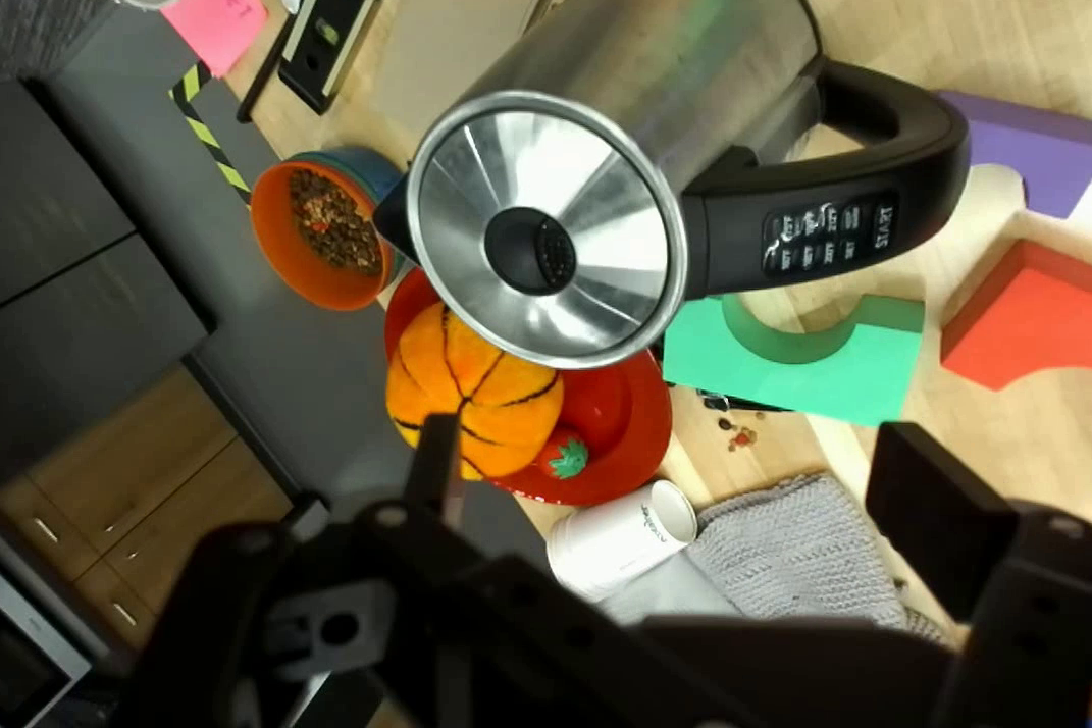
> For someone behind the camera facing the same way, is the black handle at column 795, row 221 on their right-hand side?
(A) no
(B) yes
B
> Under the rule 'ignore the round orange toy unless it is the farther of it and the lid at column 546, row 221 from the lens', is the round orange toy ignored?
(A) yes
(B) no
B
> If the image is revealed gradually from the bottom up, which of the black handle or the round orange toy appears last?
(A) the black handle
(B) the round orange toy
A
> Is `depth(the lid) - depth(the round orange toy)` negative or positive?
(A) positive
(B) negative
B
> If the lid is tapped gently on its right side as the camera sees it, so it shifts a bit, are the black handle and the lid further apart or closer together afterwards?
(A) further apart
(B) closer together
A
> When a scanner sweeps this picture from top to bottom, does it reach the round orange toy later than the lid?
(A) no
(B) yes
B
